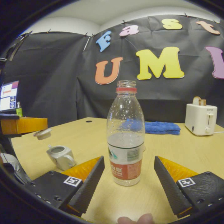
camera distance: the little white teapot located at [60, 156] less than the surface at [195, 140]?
yes

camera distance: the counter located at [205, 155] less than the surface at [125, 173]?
no

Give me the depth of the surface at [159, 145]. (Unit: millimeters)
328 mm

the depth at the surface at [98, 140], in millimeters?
434 mm

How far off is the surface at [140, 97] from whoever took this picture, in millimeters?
741 mm

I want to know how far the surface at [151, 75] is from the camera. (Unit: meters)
0.673 m

